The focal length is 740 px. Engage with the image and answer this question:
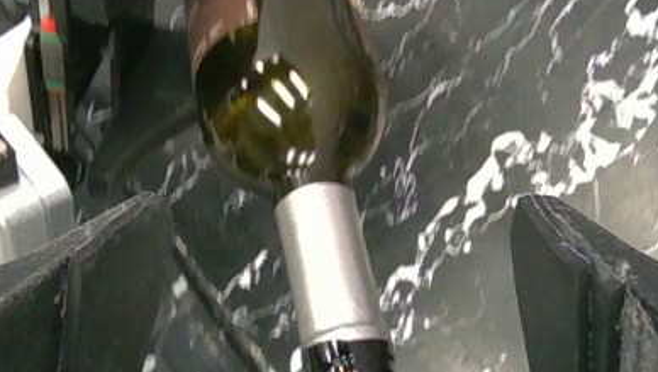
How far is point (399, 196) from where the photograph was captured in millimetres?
467

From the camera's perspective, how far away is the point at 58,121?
28.1cm

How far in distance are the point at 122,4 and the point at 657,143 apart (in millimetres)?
310

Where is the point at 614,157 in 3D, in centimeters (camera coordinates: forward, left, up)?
(42.2, -16.8, 1.7)

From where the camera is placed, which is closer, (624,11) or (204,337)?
(624,11)

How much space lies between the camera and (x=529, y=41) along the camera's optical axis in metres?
0.450

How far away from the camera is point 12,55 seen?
26.0 cm

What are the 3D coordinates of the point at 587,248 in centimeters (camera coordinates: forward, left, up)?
(10.7, -3.8, -0.9)

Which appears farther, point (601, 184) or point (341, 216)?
point (601, 184)

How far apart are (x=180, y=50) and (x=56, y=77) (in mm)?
93

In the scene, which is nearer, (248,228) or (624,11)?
(624,11)

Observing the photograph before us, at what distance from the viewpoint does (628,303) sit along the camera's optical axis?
0.086 meters

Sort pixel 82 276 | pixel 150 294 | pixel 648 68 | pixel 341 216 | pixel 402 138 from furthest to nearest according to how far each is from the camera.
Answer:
pixel 402 138, pixel 648 68, pixel 341 216, pixel 150 294, pixel 82 276

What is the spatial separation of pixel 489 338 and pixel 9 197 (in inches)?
11.50

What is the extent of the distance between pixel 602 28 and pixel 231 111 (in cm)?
26.9

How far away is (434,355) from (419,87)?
6.57 inches

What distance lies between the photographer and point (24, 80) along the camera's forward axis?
0.868 feet

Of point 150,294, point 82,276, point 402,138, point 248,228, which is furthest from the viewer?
point 248,228

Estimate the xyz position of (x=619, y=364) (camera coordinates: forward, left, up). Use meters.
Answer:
(0.088, -0.035, -0.021)

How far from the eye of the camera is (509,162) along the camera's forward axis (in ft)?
1.457

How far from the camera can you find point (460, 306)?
0.443 m

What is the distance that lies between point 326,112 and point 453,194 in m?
0.207

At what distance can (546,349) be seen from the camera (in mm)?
124
